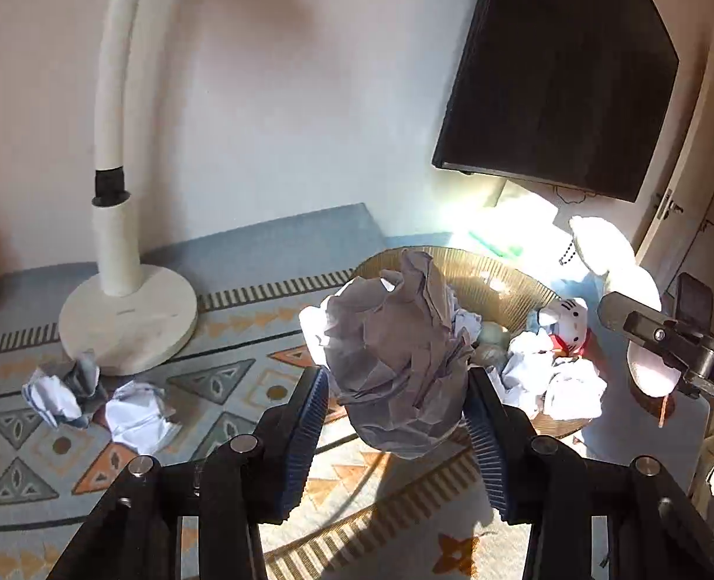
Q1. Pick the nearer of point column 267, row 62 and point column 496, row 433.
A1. point column 496, row 433

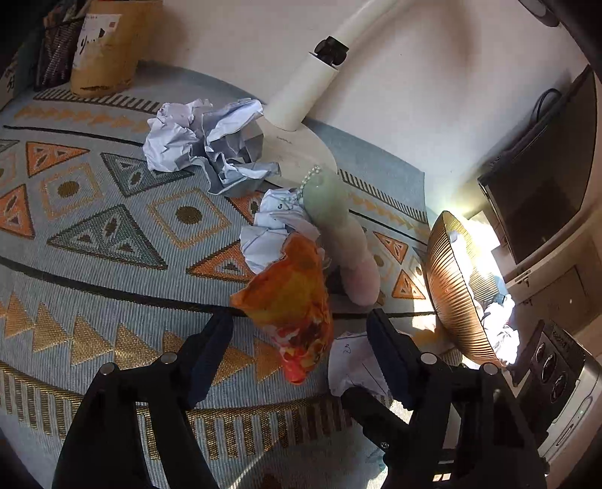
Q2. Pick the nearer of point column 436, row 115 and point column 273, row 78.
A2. point column 273, row 78

